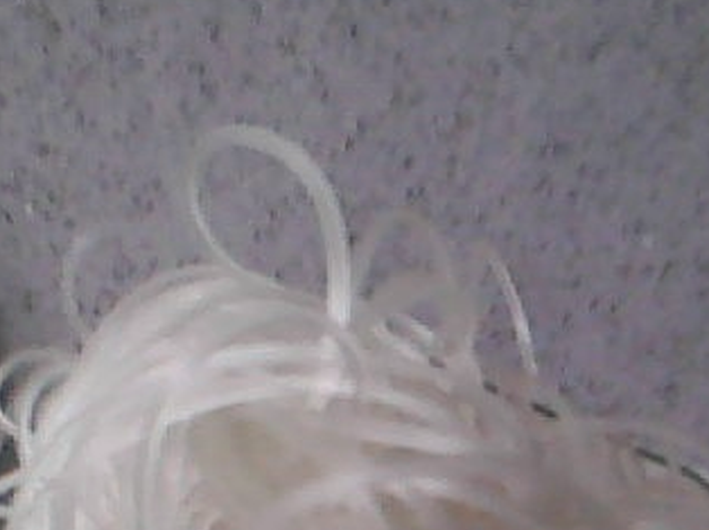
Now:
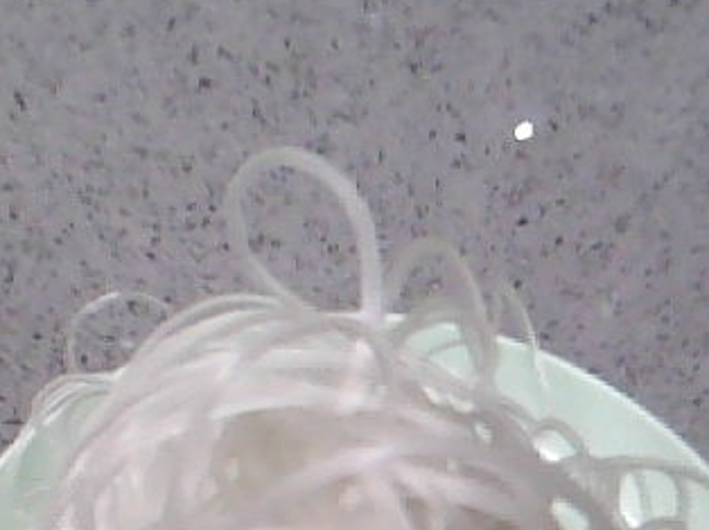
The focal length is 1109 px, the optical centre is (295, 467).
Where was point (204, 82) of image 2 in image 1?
out of view
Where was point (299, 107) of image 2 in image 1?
out of view
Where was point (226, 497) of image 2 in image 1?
moved
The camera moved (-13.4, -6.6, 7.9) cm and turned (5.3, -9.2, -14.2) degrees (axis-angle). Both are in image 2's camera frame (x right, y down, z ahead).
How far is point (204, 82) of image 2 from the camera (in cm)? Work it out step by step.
Match in image 1: out of view, so can't triangulate
Estimated depth ≈ 30.6 cm
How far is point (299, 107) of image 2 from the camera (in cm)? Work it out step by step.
Match in image 1: out of view, so can't triangulate
Estimated depth ≈ 30.1 cm
